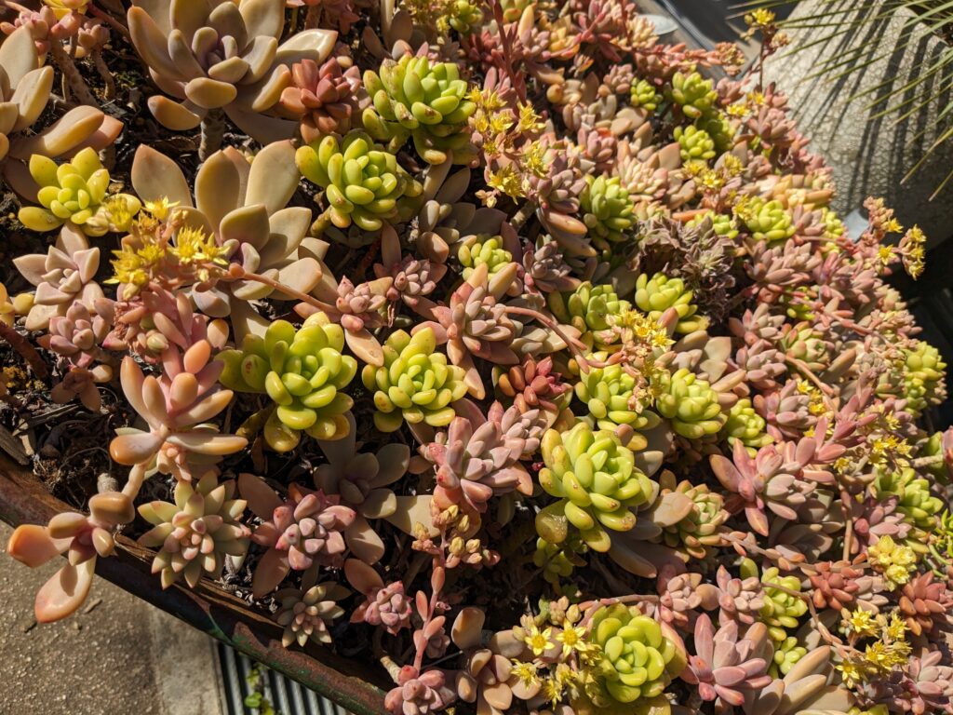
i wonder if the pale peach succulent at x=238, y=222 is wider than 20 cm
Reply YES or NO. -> NO
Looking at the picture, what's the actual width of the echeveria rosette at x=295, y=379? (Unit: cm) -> about 4.9 cm
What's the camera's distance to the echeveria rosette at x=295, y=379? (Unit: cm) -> about 30.9 cm
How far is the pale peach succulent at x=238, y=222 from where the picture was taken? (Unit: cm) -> about 32.8 cm
